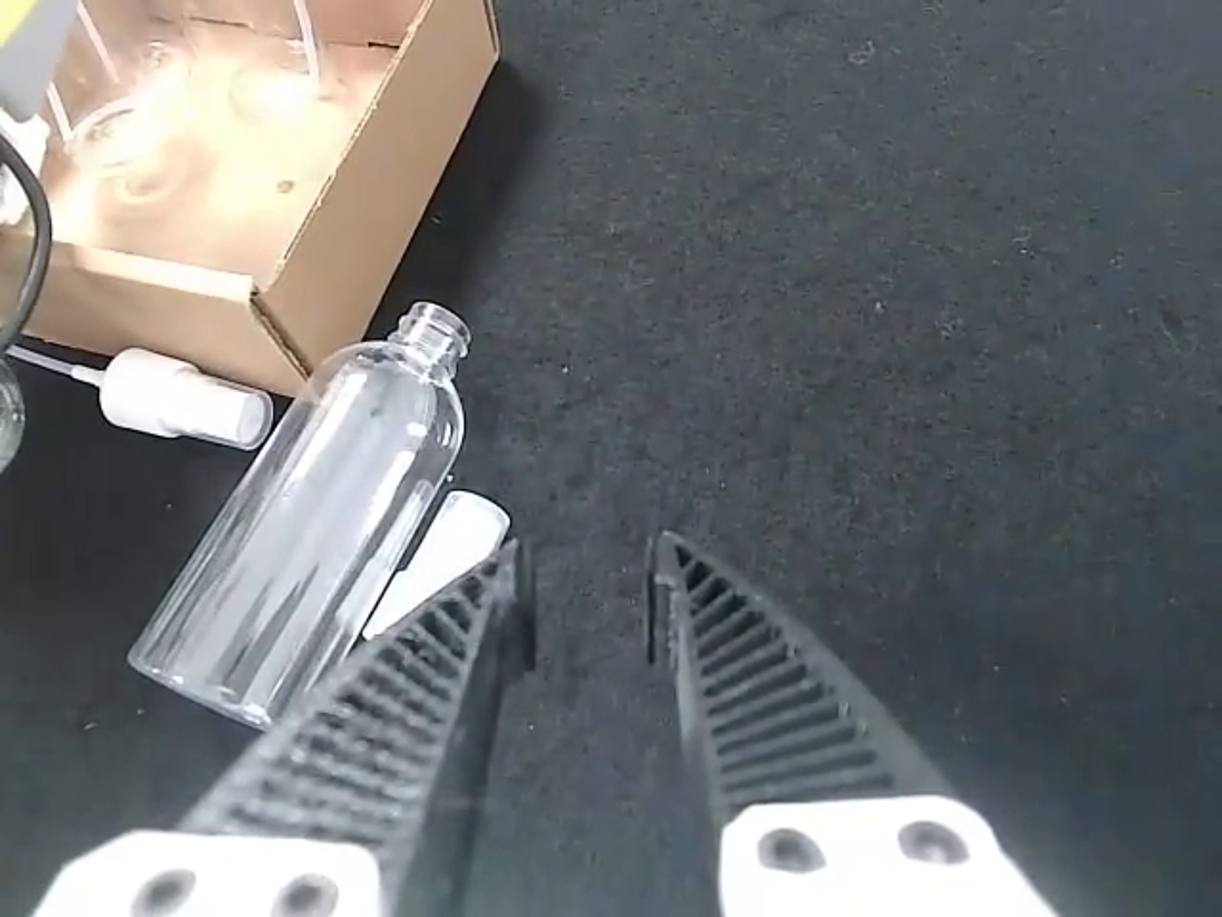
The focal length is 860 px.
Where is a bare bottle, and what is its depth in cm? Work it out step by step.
Pixel: (308, 526)
Endpoints: (204, 704), (456, 317)
Size in pixels = sqrt((456 - 204)**2 + (704 - 317)**2) = 462 px
Physical size ~ 10.1 cm
Depth = focal length * physical size / size in pixels = 860 * 10.1 / 462 = 18.8 cm
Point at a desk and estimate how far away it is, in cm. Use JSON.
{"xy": [917, 287], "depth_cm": 23.3}
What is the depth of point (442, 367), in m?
0.209
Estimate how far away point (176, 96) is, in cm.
27.9
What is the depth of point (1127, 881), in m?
0.169
